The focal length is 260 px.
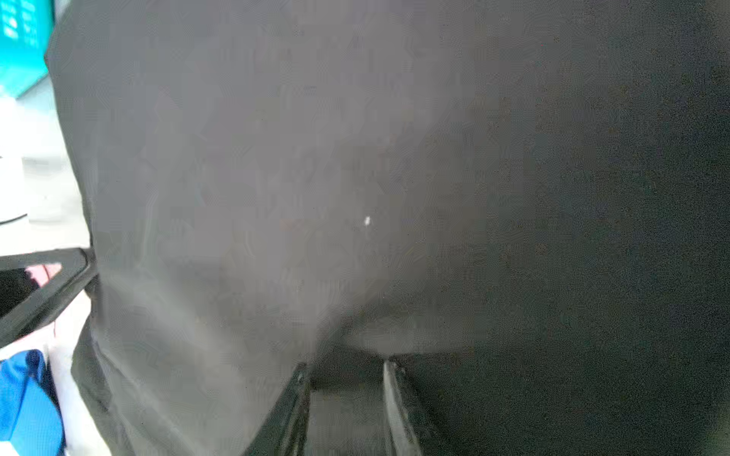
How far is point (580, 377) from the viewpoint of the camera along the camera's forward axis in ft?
0.225

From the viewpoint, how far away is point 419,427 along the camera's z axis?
63mm

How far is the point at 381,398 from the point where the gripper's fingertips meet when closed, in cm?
1.8

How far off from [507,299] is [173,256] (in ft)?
0.537

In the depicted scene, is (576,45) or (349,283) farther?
(349,283)

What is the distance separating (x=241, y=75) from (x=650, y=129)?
0.450ft

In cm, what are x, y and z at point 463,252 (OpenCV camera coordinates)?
(3.7, 0.7, 8.2)

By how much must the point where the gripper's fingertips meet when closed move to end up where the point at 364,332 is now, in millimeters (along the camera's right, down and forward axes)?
(7, -12, 8)

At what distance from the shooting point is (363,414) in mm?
104

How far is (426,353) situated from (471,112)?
76mm

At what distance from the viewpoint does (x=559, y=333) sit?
7.1cm

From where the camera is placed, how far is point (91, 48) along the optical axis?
210mm

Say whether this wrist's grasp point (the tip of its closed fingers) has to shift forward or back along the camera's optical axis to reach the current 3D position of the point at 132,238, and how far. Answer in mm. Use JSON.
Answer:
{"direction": "forward", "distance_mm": 88}

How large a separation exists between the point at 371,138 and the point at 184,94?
0.383 ft

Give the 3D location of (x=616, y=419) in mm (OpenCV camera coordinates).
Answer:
(68, 45, 65)

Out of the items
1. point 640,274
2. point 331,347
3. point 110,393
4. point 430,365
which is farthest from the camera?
point 110,393

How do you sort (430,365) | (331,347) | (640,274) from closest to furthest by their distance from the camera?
(640,274), (430,365), (331,347)

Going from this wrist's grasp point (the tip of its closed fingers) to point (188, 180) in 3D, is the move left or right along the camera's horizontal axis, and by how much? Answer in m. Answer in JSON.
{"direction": "left", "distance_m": 0.086}

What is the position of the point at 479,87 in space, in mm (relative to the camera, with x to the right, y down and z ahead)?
(37, -38, 73)

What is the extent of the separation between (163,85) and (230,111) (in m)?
0.068

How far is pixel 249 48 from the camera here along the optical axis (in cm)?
11.2

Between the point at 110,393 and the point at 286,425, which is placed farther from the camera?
the point at 110,393

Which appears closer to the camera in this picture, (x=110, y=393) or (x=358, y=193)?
(x=358, y=193)

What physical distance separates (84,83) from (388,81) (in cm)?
29.1

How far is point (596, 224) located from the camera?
0.064m

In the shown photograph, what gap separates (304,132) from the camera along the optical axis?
0.099 meters

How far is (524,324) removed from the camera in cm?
7.5
